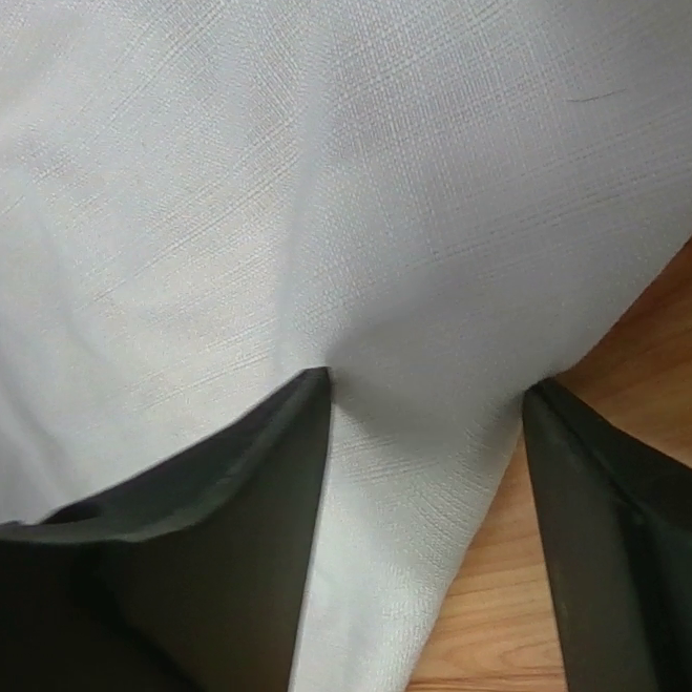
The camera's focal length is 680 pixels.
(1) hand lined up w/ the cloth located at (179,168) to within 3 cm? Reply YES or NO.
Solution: NO
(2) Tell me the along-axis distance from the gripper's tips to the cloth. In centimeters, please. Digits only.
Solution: 6.0
